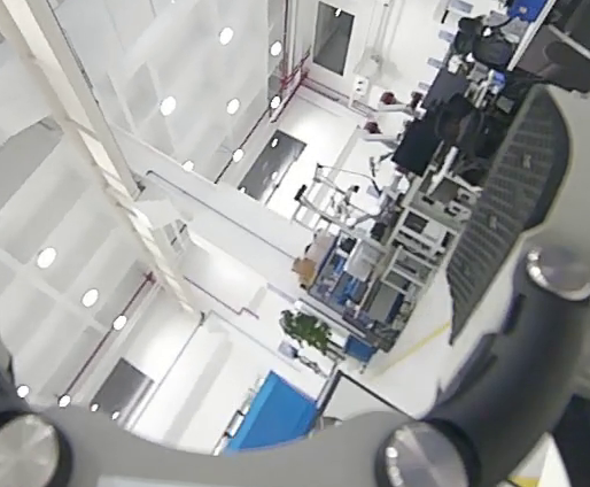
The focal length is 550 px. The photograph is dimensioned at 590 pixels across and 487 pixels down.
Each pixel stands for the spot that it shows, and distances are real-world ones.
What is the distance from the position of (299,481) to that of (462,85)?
5554 mm

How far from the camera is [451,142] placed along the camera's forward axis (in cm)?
492.0

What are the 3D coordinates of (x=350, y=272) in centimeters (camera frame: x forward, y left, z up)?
(590.2, -57.2, -26.7)

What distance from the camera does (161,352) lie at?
22.121ft

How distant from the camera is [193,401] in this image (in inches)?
259.71

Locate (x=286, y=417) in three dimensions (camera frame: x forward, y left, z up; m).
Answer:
(2.306, 0.032, -0.638)

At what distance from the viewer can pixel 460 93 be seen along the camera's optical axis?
5.10 meters

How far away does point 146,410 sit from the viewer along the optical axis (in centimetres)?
657.5

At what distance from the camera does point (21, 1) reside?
2.88 metres

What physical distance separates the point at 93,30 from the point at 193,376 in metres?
4.27

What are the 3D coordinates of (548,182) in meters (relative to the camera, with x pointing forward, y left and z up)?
(0.093, -0.040, 0.010)

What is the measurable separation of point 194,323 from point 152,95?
9.694ft

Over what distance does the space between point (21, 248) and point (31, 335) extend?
3.697ft

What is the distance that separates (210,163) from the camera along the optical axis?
21.036 ft

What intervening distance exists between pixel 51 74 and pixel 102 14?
600 millimetres

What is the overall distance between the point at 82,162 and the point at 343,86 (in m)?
3.30

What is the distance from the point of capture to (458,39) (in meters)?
4.71

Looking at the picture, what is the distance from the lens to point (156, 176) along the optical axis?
17.379 ft
